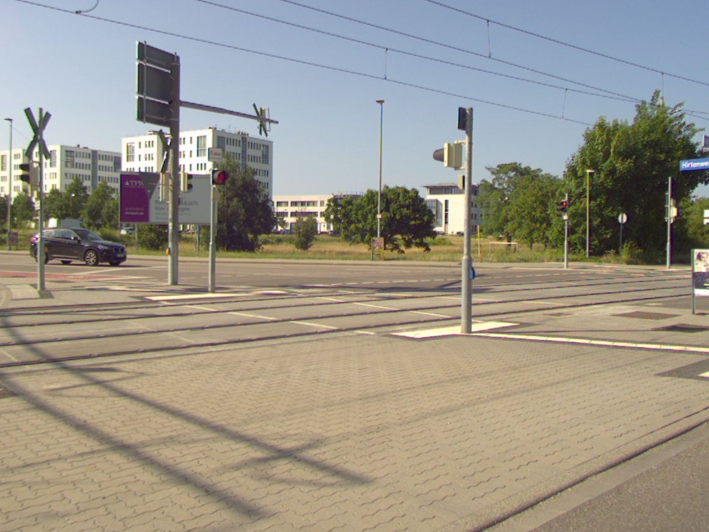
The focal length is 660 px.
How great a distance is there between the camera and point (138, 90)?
1738cm

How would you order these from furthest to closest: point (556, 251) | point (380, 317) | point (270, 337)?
point (556, 251) → point (380, 317) → point (270, 337)

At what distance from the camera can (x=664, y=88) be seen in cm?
4485

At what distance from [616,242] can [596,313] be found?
32011 millimetres

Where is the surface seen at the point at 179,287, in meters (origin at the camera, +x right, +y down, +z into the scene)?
(-4.72, 0.57, 17.33)

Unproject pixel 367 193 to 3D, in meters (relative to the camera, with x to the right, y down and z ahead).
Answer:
(0.99, -5.78, 54.41)

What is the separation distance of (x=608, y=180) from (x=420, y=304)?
3126cm

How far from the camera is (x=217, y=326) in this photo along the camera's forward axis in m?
10.9

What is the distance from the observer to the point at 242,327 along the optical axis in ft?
35.4

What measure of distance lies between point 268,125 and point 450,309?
1403 centimetres

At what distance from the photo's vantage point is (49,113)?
53.2 feet

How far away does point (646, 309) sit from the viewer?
14021 mm

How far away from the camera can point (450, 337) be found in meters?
9.91

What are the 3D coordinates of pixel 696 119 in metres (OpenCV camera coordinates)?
(21.55, -9.01, 43.54)

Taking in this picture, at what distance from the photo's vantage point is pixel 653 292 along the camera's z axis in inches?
767

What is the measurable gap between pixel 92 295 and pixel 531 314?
377 inches

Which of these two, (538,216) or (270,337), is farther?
(538,216)

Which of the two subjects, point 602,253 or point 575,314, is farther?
point 602,253

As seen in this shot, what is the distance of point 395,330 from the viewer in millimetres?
10813

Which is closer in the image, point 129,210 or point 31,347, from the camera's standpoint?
point 31,347

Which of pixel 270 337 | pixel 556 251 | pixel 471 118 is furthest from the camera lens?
pixel 556 251

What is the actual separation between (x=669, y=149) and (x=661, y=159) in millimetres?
1879

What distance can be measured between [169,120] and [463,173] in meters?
10.8
